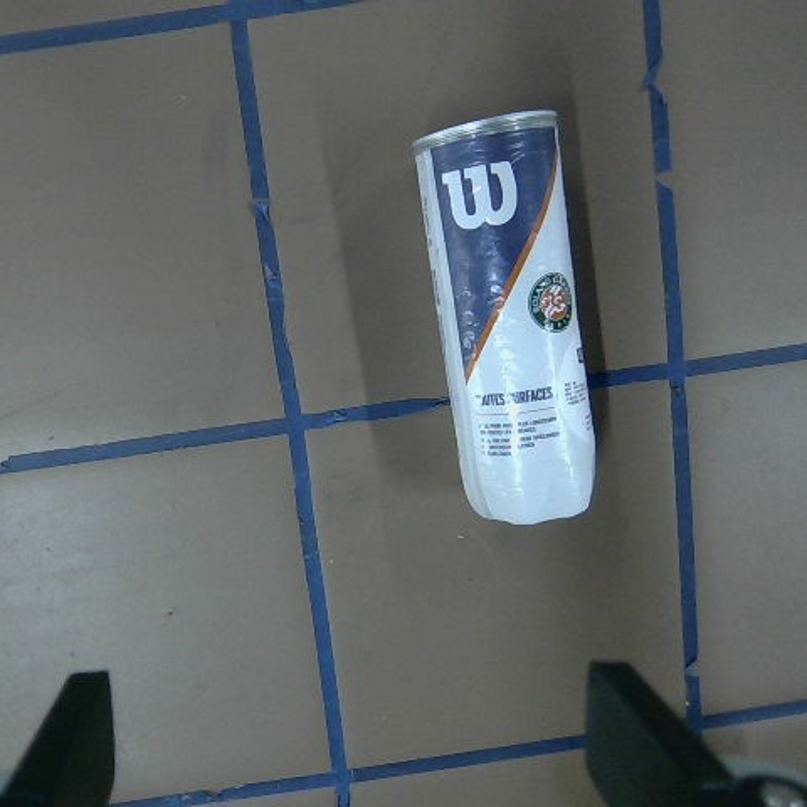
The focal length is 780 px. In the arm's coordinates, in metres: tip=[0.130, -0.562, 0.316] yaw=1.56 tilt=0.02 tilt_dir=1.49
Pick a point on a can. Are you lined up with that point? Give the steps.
Can: pixel (490, 175)
Spot straight below the gripper: (295, 449)
Error right in the image ~ 0.097 m
Error up in the image ~ 0.149 m
Image right, in the arm's axes = (cos(yaw), sin(yaw)) = (cos(1.56), sin(1.56)) = (0.011, 1.000)
Image up, in the arm's axes = (-sin(yaw), cos(yaw)) = (-1.000, 0.011)
Move = error right * image right + error up * image up = 0.097 * (0.011, 1.000) + 0.149 * (-1.000, 0.011) = (-0.148, 0.099) m
Target = tip + move = (0.130, -0.562) + (-0.148, 0.099) = (-0.018, -0.463) m
Distance to move = sqrt((-0.148)**2 + 0.099**2) = 0.178 m
Lined up (within 0.02 m)? 0.178 >= 0.02, so no
